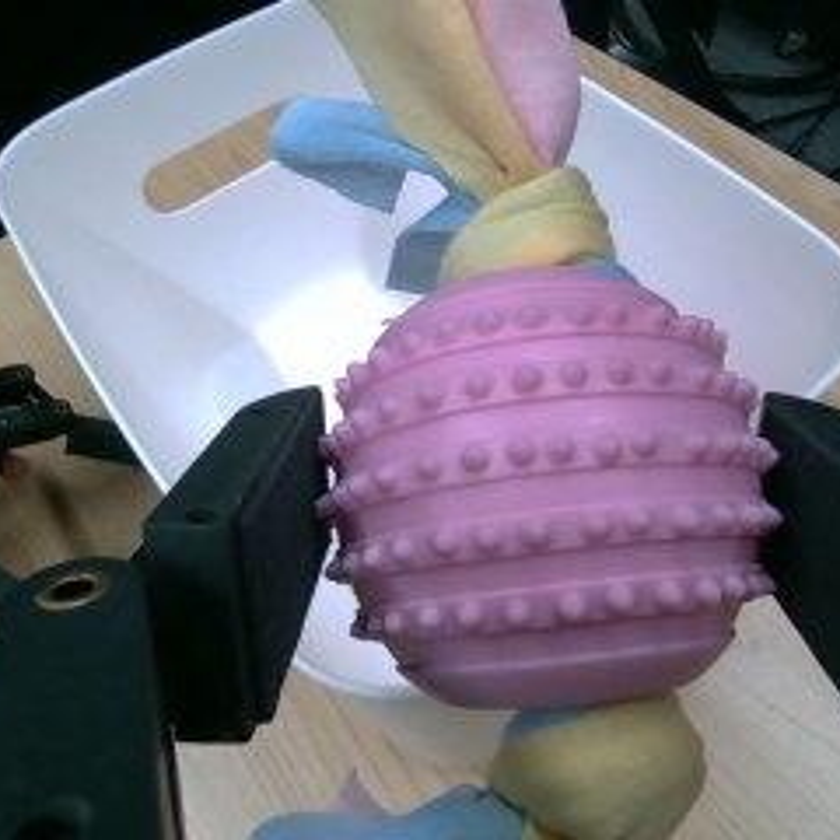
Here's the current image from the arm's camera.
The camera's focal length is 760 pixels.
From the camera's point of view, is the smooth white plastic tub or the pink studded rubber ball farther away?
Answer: The smooth white plastic tub.
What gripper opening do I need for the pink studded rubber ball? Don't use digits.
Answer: Five centimetres.
